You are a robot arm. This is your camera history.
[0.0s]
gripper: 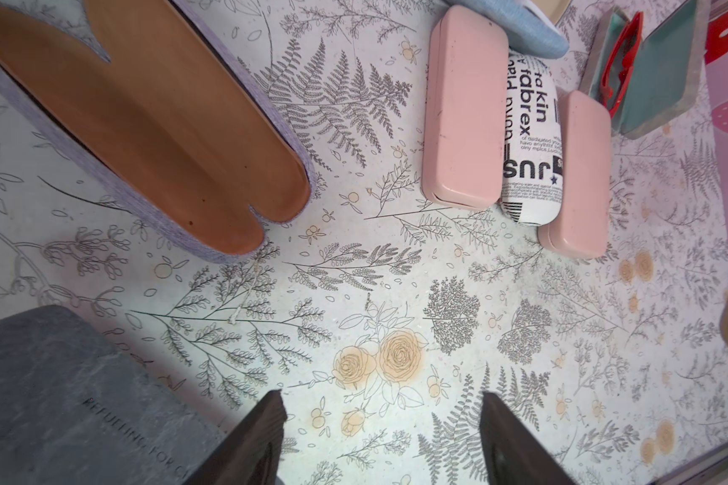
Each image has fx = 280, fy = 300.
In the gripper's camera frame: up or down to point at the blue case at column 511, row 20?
In the gripper's camera frame, the direction toward the blue case at column 511, row 20 is up.
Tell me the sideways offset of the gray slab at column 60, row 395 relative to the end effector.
The TCP must translate sideways to align with the gray slab at column 60, row 395, by 5.4 inches to the left.
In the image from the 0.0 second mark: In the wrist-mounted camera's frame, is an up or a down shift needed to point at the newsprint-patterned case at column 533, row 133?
For pointing at the newsprint-patterned case at column 533, row 133, the required shift in the wrist image is up.
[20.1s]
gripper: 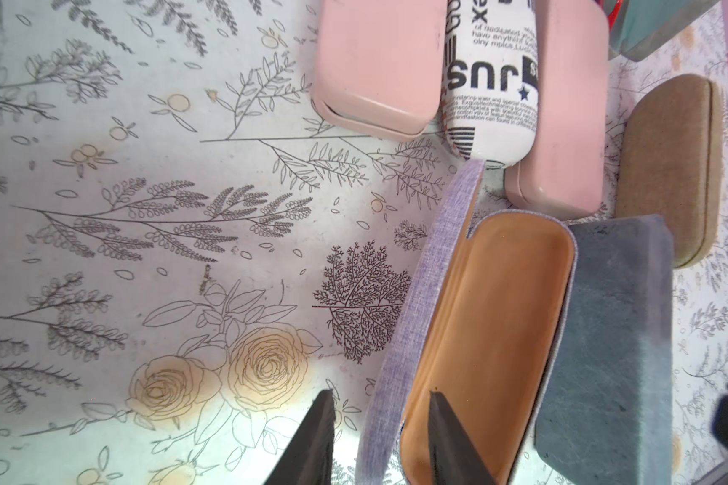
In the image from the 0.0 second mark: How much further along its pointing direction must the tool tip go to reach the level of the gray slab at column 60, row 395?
Along the gripper's pointing direction, the gray slab at column 60, row 395 lies ahead of the fingertips by 0.6 inches.
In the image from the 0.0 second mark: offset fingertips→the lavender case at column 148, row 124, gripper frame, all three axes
Reaching the lavender case at column 148, row 124 means the fingers travel 5.9 inches to the left, 2.7 inches up and 4.9 inches forward.
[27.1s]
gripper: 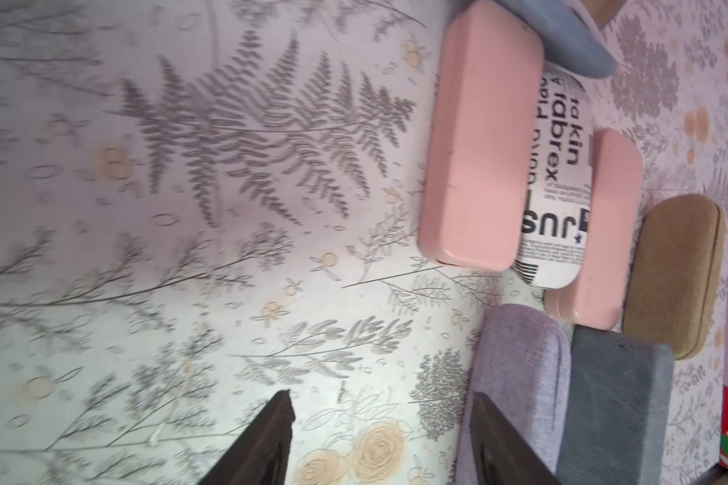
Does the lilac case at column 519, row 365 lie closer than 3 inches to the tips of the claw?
no
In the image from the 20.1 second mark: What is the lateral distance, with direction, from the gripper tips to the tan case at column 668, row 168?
The off-center distance of the tan case at column 668, row 168 from the gripper centerline is 8.9 inches to the right.
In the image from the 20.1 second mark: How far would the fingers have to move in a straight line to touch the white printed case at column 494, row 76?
The distance separating the white printed case at column 494, row 76 from the fingertips is 6.7 inches.
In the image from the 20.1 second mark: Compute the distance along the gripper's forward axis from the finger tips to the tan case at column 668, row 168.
The gripper's remaining advance to be level with the tan case at column 668, row 168 is 6.6 inches.
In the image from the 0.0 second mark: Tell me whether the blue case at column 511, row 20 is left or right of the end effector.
Compared with the jaws, the blue case at column 511, row 20 is off to the right.
